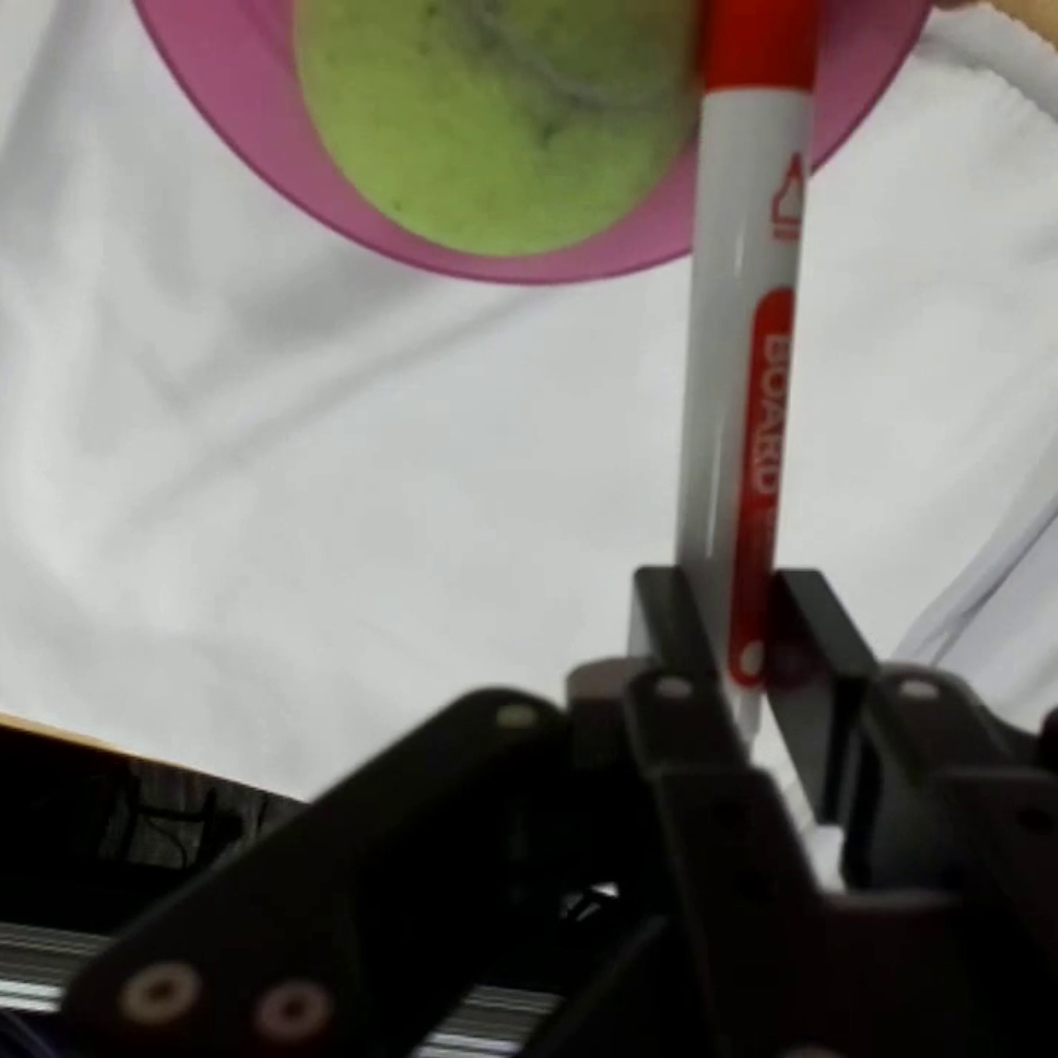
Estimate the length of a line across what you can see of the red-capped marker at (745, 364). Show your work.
True span ≈ 1.5 cm
Endpoints: (687, 361), (790, 367)
Span in the image = √((790 - 687)² + (367 - 361)²) = 103 px
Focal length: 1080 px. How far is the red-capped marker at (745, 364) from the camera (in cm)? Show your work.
Distance from the camera = focal length × true span / span in the image = 1080 × 1.5 / 103 = 15.7 cm
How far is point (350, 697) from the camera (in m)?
0.342
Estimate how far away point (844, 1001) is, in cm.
7.4
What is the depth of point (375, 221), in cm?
17.6
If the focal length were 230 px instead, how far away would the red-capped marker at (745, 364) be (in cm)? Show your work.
Distance from the camera = focal length × true span / span in the image = 230 × 1.5 / 103 = 3.3 cm
